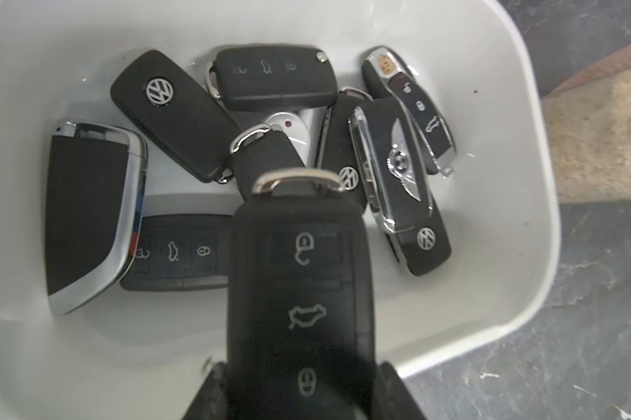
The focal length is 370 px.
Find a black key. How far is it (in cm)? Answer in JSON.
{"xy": [156, 92], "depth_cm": 17.6}
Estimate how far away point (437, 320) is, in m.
0.18
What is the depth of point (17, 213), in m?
0.13
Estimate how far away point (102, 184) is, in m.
0.16
